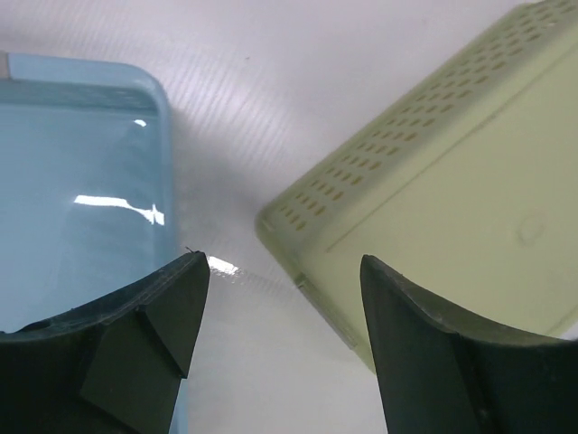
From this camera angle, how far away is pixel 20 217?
243 millimetres

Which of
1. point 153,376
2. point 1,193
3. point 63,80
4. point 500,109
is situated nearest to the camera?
point 153,376

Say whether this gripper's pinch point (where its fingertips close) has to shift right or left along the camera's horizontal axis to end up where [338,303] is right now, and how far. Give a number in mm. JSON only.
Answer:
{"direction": "right", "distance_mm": 32}

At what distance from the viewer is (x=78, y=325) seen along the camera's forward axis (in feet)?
0.24

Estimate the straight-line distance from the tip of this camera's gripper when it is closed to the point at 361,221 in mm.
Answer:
73

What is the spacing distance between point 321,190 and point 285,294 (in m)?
0.10

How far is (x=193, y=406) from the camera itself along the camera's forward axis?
30.4 cm

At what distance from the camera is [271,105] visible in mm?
257

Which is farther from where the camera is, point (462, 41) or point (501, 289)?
point (462, 41)

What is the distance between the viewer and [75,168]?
242mm

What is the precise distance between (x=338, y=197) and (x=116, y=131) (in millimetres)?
159

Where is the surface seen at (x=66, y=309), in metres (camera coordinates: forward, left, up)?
(0.264, 0.171, -0.067)

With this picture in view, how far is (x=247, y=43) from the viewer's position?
244mm

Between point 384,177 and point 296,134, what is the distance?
0.09 meters

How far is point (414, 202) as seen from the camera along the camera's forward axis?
21.1 cm

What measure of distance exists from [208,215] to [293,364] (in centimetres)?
15.5

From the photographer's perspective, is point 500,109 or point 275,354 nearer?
point 500,109

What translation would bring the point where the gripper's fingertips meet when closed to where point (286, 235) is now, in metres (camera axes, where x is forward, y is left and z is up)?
(0.074, -0.001, 0.007)

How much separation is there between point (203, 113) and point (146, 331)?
0.19m

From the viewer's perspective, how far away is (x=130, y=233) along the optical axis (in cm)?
26.1

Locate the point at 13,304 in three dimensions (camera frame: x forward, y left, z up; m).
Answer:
(0.255, 0.204, -0.061)

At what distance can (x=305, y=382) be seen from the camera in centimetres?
32.3

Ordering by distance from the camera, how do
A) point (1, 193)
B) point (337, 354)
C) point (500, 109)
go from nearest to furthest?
point (500, 109), point (1, 193), point (337, 354)

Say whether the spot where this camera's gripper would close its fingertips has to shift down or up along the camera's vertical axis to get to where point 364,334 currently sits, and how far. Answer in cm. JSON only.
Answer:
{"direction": "down", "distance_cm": 5.6}

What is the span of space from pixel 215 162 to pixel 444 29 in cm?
20.5

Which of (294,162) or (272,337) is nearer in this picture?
(294,162)

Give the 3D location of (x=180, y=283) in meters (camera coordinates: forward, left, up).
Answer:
(0.116, 0.037, -0.021)
